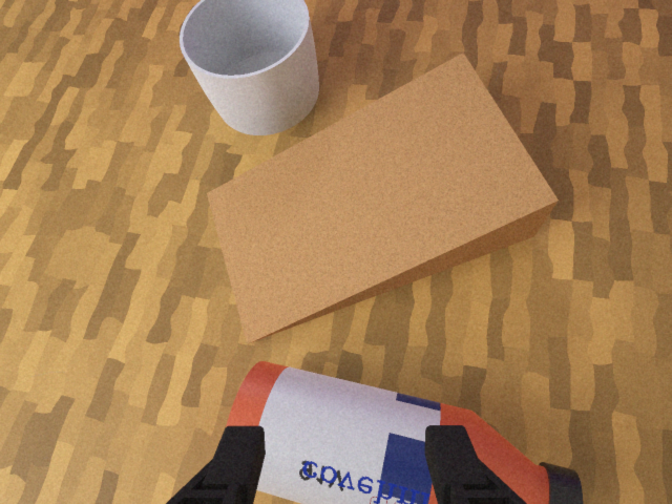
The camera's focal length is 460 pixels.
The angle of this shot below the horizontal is 66 deg.
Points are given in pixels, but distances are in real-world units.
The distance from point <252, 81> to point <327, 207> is 93 mm.
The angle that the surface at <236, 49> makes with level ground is 85 deg.
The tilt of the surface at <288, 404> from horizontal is 21 deg.
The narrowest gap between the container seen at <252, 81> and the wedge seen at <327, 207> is 28 mm.
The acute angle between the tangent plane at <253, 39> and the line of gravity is 4 deg.
